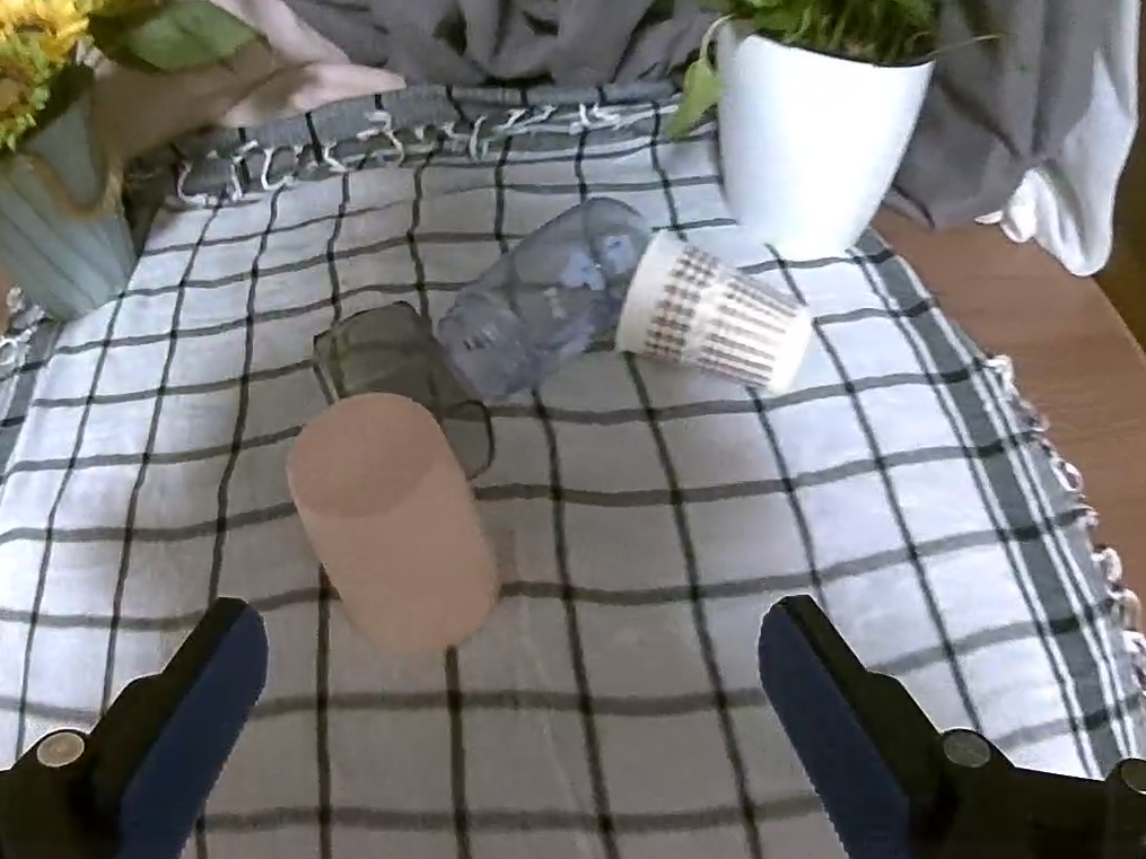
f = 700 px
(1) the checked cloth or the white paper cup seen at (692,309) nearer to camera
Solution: It's the checked cloth.
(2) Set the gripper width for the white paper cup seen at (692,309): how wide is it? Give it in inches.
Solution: I'd estimate 2.1 in.
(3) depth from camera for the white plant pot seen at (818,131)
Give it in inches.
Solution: Its depth is about 13.9 in.
